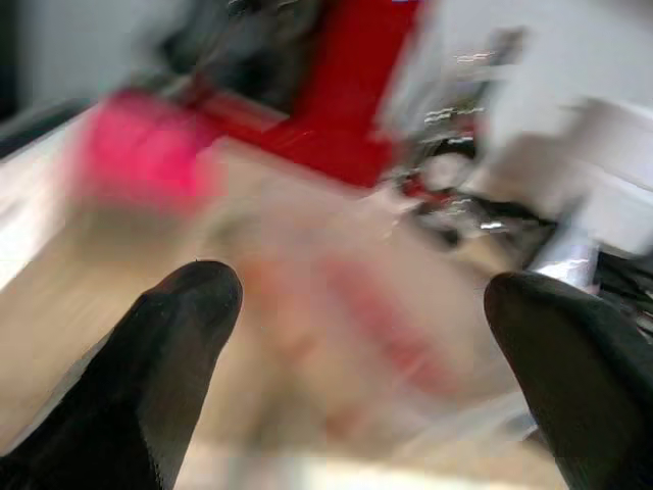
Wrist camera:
distance from camera to pixel [164, 379]?
1. 39.2cm 2. 11.7cm 3. 6.4cm 4. 21.4cm
3
Looking at this photo, is pixel [389, 178] farther from the camera than pixel [588, 333]?
1. No 2. Yes
2
How far off is pixel [45, 310] from pixel [556, 285]?
1. 21.4cm 2. 30.4cm
1
Find the distance between pixel [170, 301] and the camera.
1. 20.6cm 2. 7.2cm 3. 12.2cm
2
